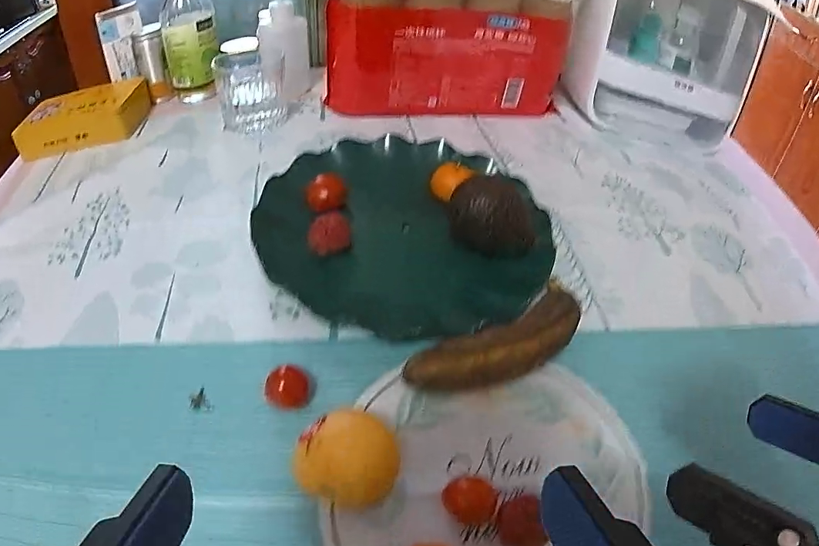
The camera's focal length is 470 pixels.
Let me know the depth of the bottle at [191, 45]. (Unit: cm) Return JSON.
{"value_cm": 48.5}
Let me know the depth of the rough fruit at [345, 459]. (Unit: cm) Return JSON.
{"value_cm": 22.2}
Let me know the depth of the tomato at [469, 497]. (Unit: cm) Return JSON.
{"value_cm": 23.4}
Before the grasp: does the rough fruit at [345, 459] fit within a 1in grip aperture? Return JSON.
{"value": false}
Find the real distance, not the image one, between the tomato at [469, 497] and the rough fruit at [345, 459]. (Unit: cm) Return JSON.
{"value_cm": 7.0}
